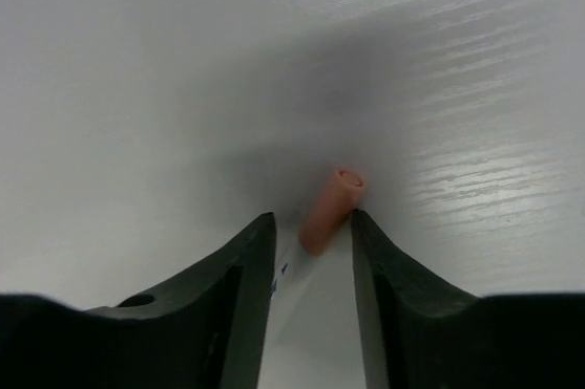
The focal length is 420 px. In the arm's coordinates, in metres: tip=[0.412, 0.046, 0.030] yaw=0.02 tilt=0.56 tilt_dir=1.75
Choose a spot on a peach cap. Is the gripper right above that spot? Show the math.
Peach cap: at (342, 192)
Spot straight below the gripper: (313, 219)
Error right in the picture ≈ 0.010 m
Error up in the picture ≈ 0.011 m
Picture right, in the arm's axes = (cos(yaw), sin(yaw)) = (cos(0.02), sin(0.02)) = (1.000, 0.020)
Picture up, in the arm's axes = (-sin(yaw), cos(yaw)) = (-0.020, 1.000)
Move = error right * picture right + error up * picture up = 0.010 * (1.000, 0.020) + 0.011 * (-0.020, 1.000) = (0.010, 0.011) m
Goal = tip + move = (0.412, 0.046) + (0.010, 0.011) = (0.422, 0.057) m
Distance to move = sqrt(0.010^2 + 0.011^2) = 0.015 m
Lined up (within 0.02 m)? 0.015 < 0.02, so yes
